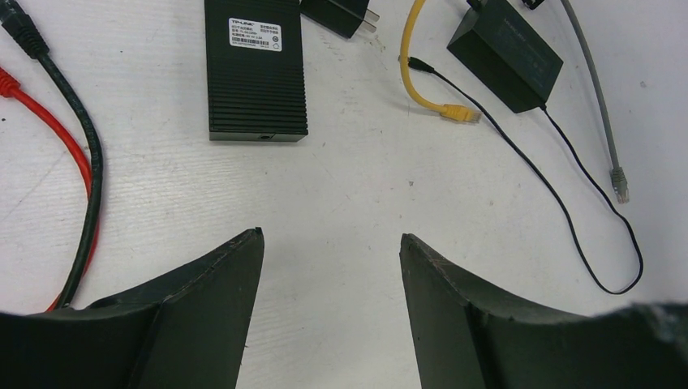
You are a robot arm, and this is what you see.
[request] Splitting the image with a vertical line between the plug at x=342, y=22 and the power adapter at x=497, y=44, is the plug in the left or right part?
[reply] left
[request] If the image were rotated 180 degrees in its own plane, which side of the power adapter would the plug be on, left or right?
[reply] right
